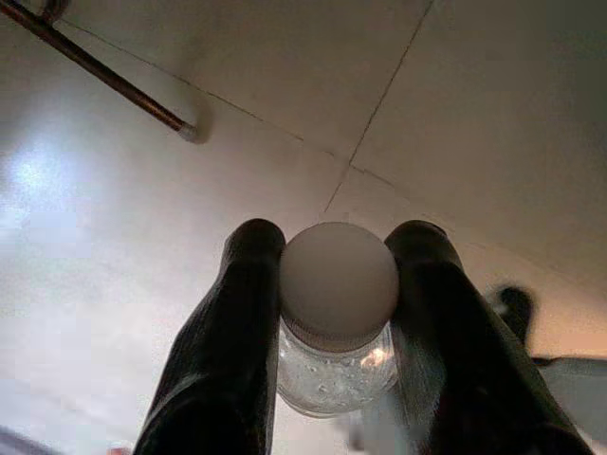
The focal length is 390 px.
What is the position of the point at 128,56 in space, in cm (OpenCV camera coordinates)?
(-29.5, -27.5, 63.4)

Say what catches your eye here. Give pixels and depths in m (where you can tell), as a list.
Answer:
- round white cap (339, 281): 0.082 m
- small clear bottle (339, 370)

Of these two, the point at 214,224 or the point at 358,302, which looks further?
the point at 214,224

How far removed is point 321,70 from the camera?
639 millimetres

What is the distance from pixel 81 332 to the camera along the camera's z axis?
0.652m

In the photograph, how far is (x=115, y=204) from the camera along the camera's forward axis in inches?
25.48

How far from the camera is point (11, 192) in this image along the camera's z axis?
2.148ft

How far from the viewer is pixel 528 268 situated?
2.119 feet

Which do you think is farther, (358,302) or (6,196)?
(6,196)

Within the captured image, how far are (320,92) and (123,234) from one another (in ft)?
1.337

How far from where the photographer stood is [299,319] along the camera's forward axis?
0.080m

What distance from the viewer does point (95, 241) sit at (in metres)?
0.650

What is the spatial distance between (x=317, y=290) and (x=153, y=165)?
2.060ft

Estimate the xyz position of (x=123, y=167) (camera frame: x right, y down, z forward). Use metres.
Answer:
(-0.308, -0.093, 0.644)

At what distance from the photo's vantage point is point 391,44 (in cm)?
64.1

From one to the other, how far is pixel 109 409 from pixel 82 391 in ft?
0.178

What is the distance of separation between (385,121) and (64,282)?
1.999ft
